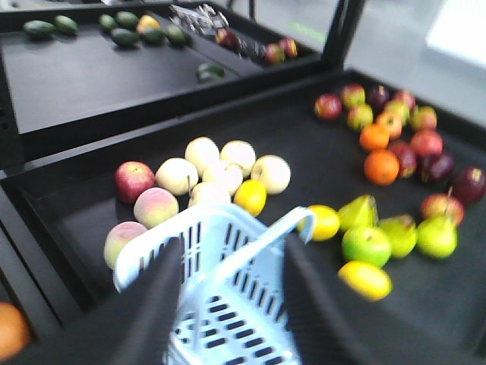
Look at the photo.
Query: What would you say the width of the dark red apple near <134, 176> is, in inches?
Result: Roughly 3.2 in.
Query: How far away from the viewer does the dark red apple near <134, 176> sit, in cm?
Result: Depth: 72.7 cm.
